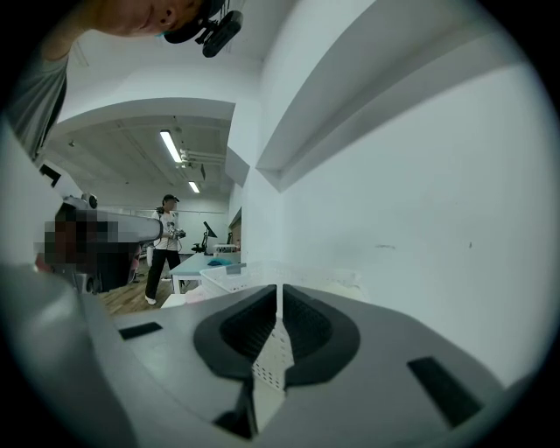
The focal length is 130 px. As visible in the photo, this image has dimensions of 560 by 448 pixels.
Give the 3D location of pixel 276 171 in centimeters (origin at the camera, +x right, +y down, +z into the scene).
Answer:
(-1.7, -32.8, 80.1)

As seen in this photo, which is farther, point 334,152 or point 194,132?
point 194,132

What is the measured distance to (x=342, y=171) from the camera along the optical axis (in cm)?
36.0

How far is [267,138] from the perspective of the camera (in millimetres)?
537

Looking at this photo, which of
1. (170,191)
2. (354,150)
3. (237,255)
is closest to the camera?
(354,150)

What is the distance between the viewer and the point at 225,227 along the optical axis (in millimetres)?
5217

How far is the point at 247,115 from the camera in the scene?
30.02 inches

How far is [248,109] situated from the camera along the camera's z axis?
772mm

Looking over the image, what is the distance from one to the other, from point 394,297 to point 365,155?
345 millimetres

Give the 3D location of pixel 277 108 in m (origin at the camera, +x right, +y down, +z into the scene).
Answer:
(-0.007, -0.450, 0.421)

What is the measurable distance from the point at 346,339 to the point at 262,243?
0.699 meters

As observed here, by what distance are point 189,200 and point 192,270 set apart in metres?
4.967

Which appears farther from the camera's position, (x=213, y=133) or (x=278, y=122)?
(x=213, y=133)

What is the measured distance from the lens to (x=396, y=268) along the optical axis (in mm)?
214

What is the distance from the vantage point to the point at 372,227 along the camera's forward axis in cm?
27.7

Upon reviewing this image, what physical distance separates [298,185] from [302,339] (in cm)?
58.3

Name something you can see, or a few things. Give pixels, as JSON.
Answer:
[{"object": "person", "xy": [166, 240]}]

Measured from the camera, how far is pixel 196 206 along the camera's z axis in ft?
15.868
